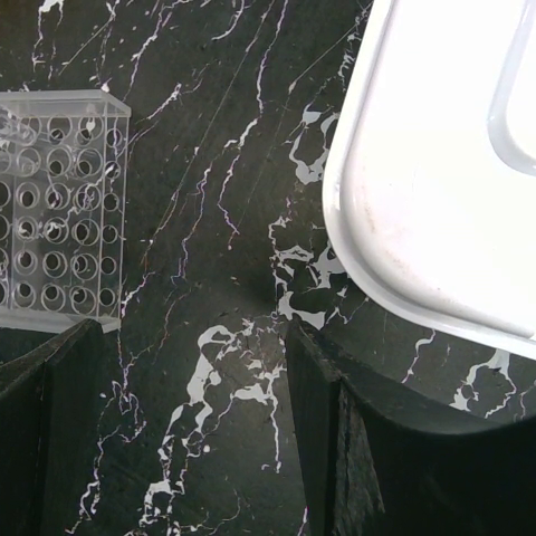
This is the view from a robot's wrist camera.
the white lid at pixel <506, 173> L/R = Right
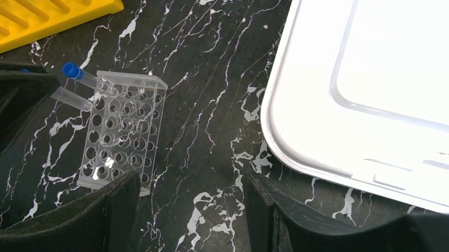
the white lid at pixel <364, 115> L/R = Right
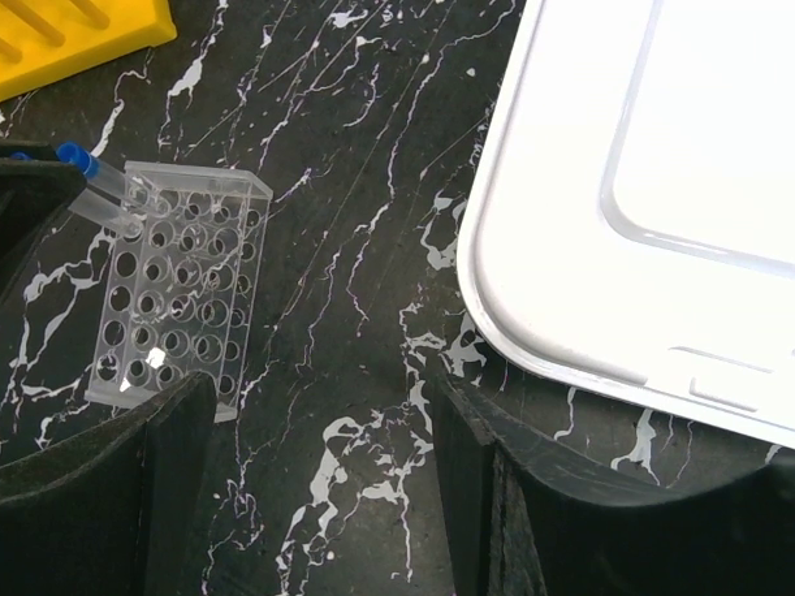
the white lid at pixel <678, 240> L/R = Right
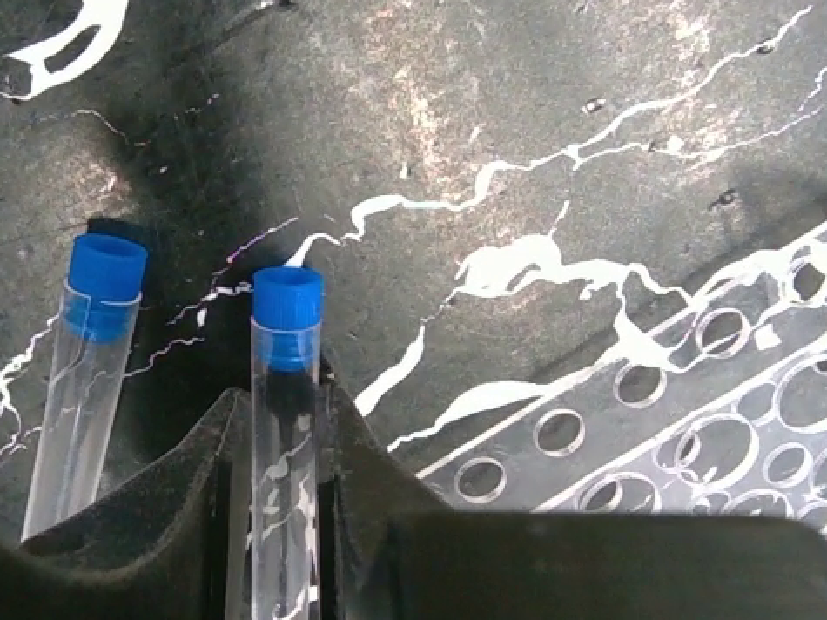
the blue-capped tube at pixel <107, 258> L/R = Left
